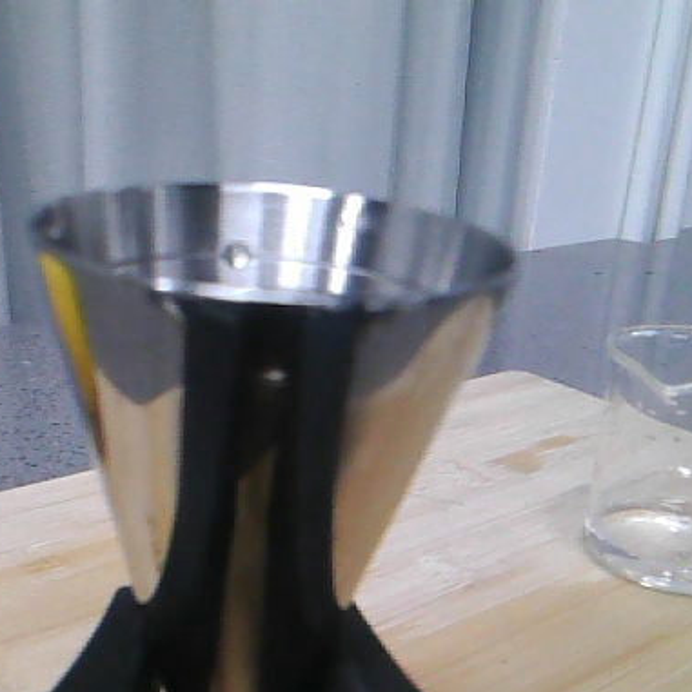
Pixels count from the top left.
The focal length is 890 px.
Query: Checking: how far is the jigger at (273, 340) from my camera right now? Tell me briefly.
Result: It's about 6.5 centimeters away.
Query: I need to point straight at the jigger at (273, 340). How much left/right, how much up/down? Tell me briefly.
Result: Correction is 0.3 centimeters to the right and 5.3 centimeters up.
